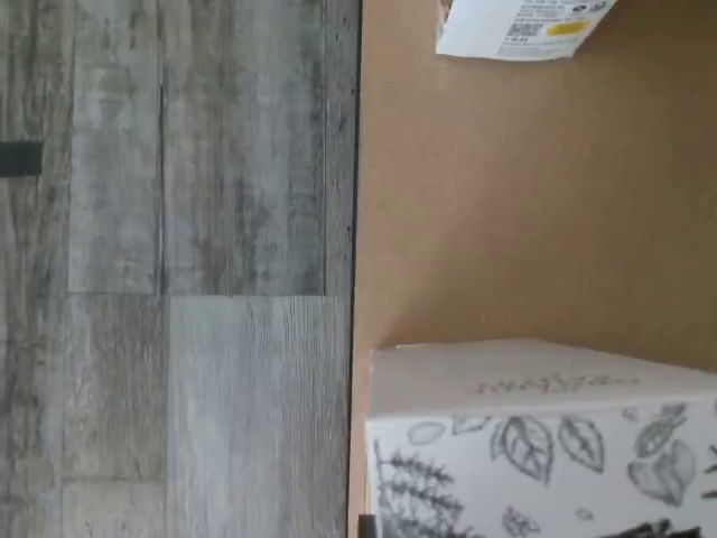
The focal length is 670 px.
Operator: Which is closer to the camera if you compare point (x=448, y=100) and point (x=12, y=53)? Reply in plain English.
Robot: Point (x=448, y=100) is in front.
Operator: Which is closer to the camera if you compare point (x=9, y=491) and point (x=552, y=76)? Reply in plain English.
Robot: Point (x=552, y=76) is in front.
Operator: Which is closer to the camera if you compare point (x=197, y=382) and point (x=512, y=154)? Reply in plain English.
Robot: Point (x=512, y=154) is in front.
Operator: Find the depth of point (x=195, y=491). (in cm) Reply in plain English.
Robot: Around 35.2 centimetres.
Operator: What is the distance between point (x=448, y=100) and point (x=12, y=53), measured point to point? (in cm) Reply in plain English.
Robot: It comes to 24.0 centimetres.
Operator: How far apart are point (x=552, y=76) and point (x=9, y=491) in real space, point to point? (in cm) Reply in plain English.
Robot: Close to 33.4 centimetres.
